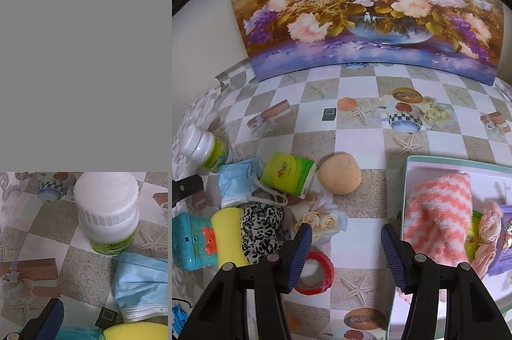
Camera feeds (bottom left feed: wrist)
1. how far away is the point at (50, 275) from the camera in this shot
0.226 m
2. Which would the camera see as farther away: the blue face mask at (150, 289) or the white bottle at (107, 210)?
the blue face mask
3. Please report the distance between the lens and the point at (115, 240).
0.161 m
